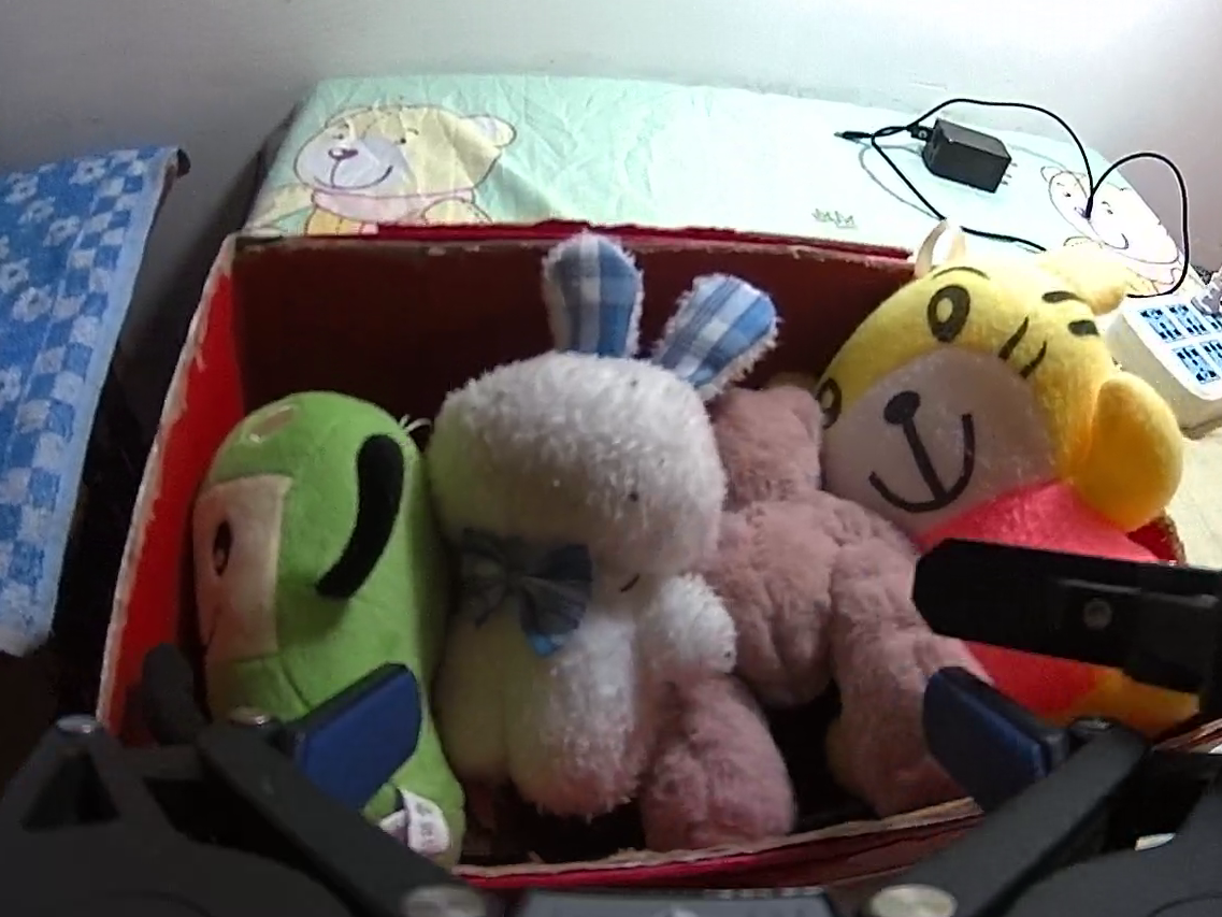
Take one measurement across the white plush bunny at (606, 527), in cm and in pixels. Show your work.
Real span ≈ 7.2 cm
Opposite edges: (436, 506), (715, 541)
Span in pixels = sqrt((715 - 436)^2 + (541 - 506)^2) = 281 px
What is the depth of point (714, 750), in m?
0.18
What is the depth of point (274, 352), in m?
0.24
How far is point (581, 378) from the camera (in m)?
0.20
